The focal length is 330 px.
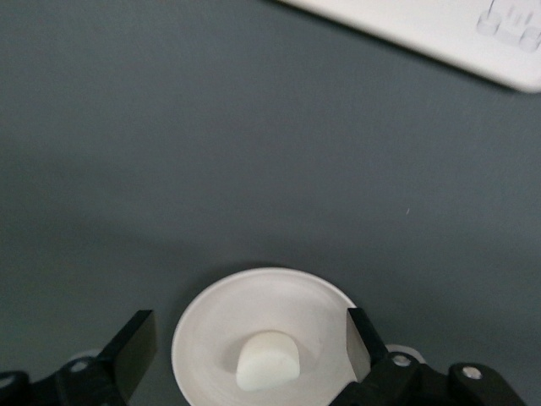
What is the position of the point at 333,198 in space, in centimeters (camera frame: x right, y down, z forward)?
(5.8, -0.8, 31.7)

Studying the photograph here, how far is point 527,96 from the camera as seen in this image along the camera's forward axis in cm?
29.7

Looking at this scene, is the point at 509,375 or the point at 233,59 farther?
the point at 509,375

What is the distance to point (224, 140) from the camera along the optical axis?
30.2 cm

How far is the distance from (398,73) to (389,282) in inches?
8.02

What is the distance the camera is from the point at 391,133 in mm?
303

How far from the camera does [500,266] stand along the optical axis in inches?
13.23

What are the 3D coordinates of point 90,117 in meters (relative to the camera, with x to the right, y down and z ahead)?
(-0.166, -0.081, 0.295)

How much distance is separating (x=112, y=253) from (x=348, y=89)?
27.6 centimetres

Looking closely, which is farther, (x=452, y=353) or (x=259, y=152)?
(x=452, y=353)

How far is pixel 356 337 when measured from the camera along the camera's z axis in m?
0.134

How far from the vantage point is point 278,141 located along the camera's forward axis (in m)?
0.303

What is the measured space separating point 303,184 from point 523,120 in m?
0.213

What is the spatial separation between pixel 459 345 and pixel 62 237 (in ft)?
1.420

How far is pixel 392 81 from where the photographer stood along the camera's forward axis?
0.958ft

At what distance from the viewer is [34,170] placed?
1.002ft

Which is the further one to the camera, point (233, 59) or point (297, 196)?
point (297, 196)

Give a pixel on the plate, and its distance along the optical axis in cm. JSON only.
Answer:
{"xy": [211, 338], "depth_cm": 34.0}
